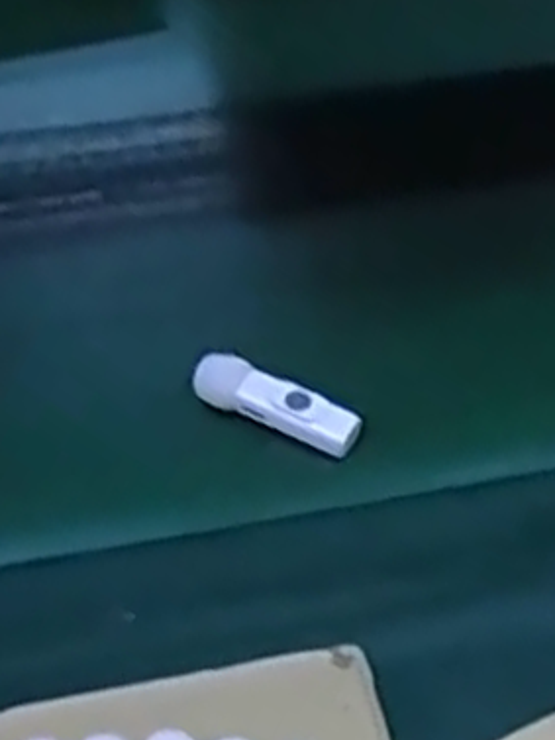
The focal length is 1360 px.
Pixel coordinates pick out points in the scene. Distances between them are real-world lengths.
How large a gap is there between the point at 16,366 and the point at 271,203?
138 millimetres

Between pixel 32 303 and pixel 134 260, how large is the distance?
0.045m

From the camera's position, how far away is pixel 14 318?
1.767 feet

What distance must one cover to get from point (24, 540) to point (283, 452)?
9.8 centimetres

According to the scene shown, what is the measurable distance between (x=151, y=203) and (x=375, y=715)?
0.851 feet

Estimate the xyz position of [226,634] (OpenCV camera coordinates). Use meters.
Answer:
(-0.017, 0.087, 0.438)

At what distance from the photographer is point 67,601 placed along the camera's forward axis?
0.446 metres

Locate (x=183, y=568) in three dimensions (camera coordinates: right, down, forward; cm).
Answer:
(-3.1, 6.6, 45.0)

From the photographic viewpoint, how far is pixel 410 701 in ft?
1.380

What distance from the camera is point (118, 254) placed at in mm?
561

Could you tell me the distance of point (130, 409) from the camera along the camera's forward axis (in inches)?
19.97

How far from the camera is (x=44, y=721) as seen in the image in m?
0.405

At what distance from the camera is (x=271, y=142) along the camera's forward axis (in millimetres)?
607

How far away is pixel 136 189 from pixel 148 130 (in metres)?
0.038

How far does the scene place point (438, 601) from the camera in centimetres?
44.7

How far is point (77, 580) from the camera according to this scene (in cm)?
45.0

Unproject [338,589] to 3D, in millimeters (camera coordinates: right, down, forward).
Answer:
(20, 73, 448)
